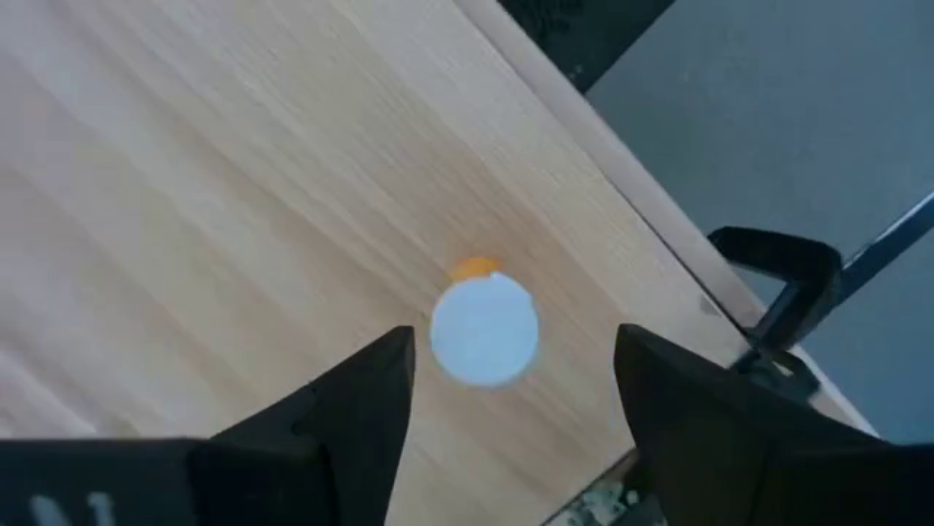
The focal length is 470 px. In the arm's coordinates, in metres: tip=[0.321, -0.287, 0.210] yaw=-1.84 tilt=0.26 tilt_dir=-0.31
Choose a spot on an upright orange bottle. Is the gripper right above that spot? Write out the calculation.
Upright orange bottle: pixel (485, 325)
Where the gripper would land: (518, 343)
Error right in the picture ≈ -0.008 m
Error up in the picture ≈ 0.005 m
Picture right, in the arm's axes = (cos(yaw), sin(yaw)) = (cos(-1.84), sin(-1.84)) = (-0.266, -0.964)
Picture up, in the arm's axes = (-sin(yaw), cos(yaw)) = (0.964, -0.266)
Move = error right * picture right + error up * picture up = -0.008 * (-0.266, -0.964) + 0.005 * (0.964, -0.266) = (0.007, 0.006) m
Target = tip + move = (0.321, -0.287) + (0.007, 0.006) = (0.328, -0.281) m
Distance to move = sqrt(0.007^2 + 0.006^2) = 0.009 m
Lined up (within 0.02 m)? 0.009 < 0.02, so yes
